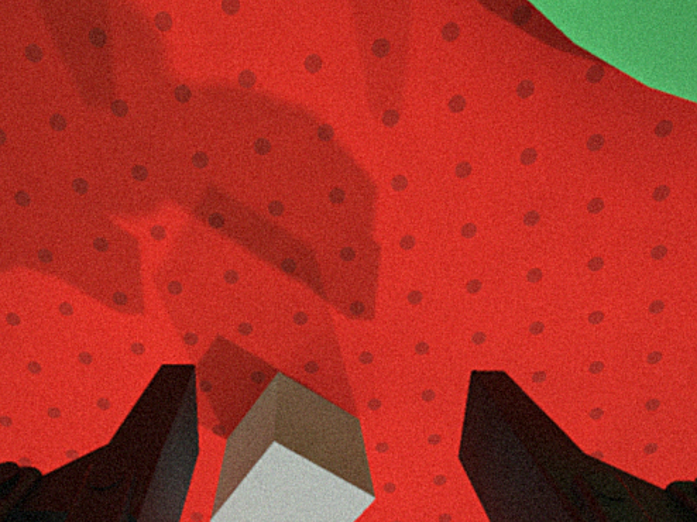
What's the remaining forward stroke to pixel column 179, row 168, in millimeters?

Looking down the gripper's axis, the fingertips are behind pixel column 179, row 168 by 39 millimeters.

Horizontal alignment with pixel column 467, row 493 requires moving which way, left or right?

To line up with pixel column 467, row 493, the gripper must shift right.

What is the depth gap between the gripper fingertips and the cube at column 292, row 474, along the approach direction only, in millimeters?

Along the gripper's pointing direction, the cube at column 292, row 474 lies ahead of the fingertips by 8 millimeters.

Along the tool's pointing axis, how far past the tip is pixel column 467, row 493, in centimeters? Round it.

Along the tool axis, pixel column 467, row 493 sits beyond the tool tip by 4 centimeters.

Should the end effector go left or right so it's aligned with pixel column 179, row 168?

To center on pixel column 179, row 168, the arm must translate left.

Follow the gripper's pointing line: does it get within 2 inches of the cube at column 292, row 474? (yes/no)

Yes.

